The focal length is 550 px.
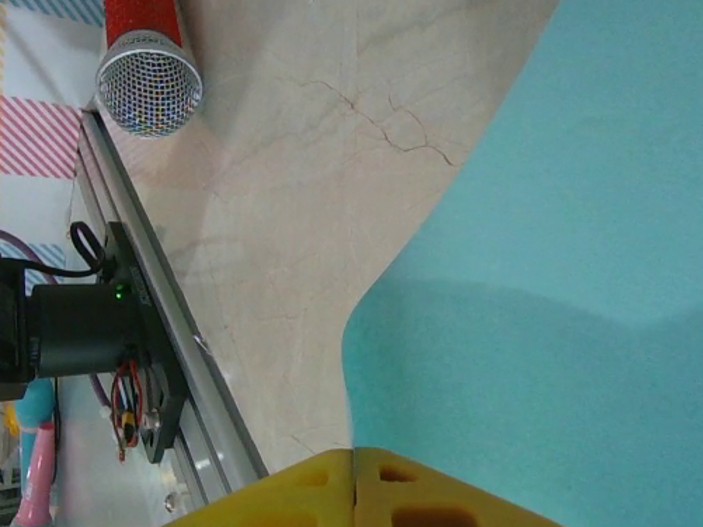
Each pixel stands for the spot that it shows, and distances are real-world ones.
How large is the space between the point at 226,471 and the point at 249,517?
0.701ft

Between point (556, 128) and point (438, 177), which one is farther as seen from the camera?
point (438, 177)

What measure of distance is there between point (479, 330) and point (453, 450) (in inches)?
1.34

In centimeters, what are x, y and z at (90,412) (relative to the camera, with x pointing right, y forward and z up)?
(-25.3, 52.7, -14.5)

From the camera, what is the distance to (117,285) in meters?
0.377

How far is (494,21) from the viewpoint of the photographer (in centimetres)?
13.6

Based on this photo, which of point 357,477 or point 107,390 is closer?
point 357,477

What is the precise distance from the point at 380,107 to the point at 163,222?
0.737 ft

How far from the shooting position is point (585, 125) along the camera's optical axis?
11.6 centimetres

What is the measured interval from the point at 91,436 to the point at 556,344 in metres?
0.516

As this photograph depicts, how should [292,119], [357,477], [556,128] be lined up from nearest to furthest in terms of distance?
1. [357,477]
2. [556,128]
3. [292,119]

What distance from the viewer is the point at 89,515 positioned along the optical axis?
530mm

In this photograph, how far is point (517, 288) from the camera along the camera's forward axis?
0.430 feet

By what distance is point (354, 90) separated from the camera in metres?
0.184

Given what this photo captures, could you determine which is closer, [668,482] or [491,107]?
[668,482]

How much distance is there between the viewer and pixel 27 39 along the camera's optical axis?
1.746ft

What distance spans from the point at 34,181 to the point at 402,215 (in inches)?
23.11

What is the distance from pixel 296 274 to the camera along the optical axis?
21.4 centimetres

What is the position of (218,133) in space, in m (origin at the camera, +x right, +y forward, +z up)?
(-0.068, 0.279, 0.066)

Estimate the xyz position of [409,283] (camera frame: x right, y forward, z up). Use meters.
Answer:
(0.017, 0.162, -0.006)

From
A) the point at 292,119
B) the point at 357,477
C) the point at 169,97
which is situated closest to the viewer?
the point at 357,477

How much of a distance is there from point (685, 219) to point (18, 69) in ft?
2.031

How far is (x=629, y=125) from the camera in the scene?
0.357 ft
